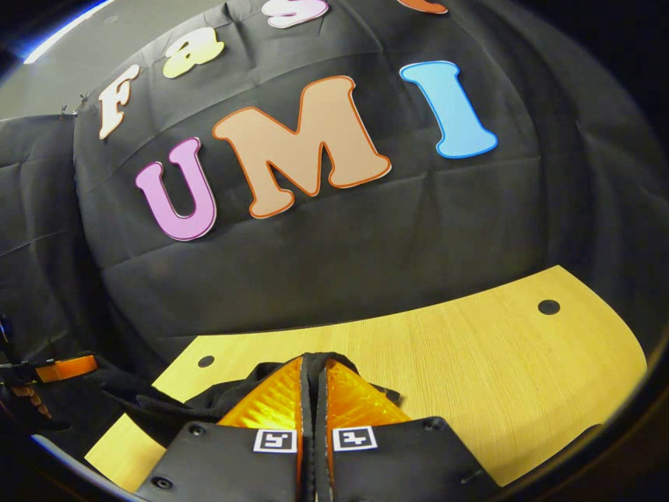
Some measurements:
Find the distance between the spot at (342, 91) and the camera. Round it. Estimated at 46 cm.
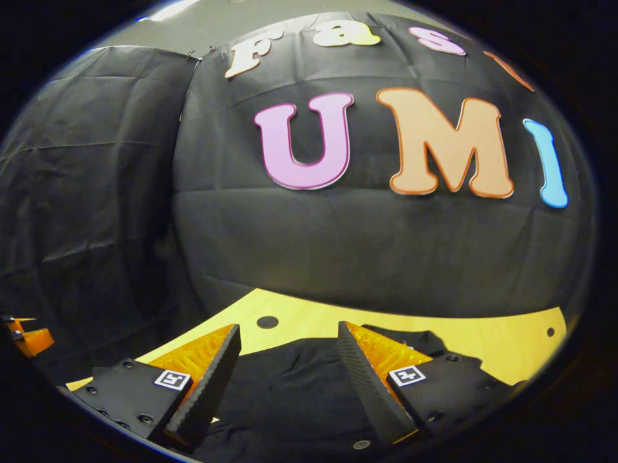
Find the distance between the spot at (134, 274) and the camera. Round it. Estimated at 57 cm.
